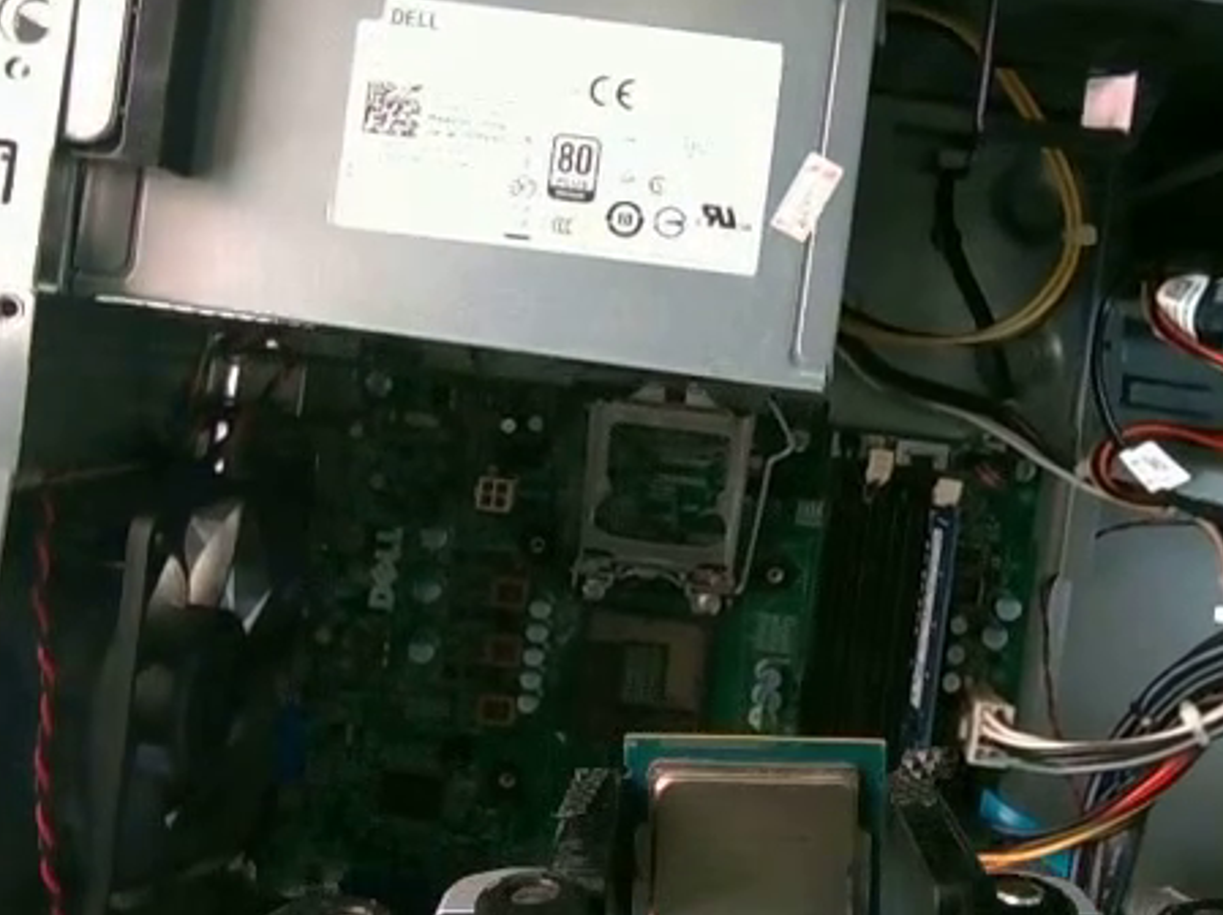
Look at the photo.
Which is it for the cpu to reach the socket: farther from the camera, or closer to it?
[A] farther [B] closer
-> [A] farther
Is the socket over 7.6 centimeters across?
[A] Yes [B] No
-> [B] No
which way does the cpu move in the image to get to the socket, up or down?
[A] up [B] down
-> [A] up
